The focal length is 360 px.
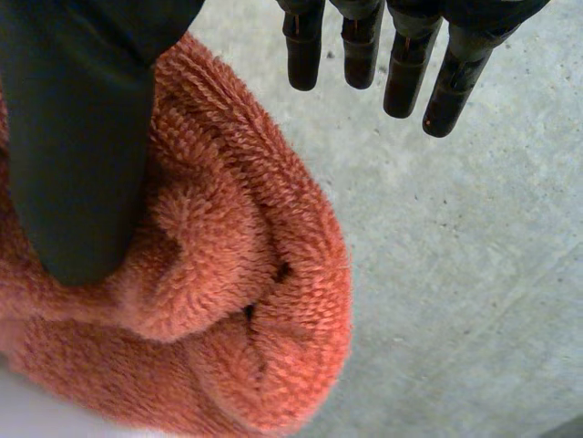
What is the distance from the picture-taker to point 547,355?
0.718m

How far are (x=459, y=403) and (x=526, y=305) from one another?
255 mm

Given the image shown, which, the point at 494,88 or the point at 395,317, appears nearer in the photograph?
the point at 494,88

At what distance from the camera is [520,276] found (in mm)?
633

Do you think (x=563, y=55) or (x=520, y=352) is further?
(x=520, y=352)

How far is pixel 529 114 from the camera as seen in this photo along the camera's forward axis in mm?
521

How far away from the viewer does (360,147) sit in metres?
0.509

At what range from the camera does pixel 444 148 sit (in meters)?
0.525

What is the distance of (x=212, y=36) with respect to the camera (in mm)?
434

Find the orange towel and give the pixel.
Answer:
(229, 302)

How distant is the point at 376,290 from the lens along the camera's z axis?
1.990 feet

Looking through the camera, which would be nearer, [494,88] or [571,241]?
[494,88]

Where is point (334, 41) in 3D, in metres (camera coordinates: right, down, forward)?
(0.059, -0.221, 0.453)

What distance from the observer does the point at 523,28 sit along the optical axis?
0.474m

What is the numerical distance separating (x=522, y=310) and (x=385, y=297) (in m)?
0.278

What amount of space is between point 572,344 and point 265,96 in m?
0.771

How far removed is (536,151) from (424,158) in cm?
18.3

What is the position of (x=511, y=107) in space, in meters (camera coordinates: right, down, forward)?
(0.322, -0.157, 0.513)
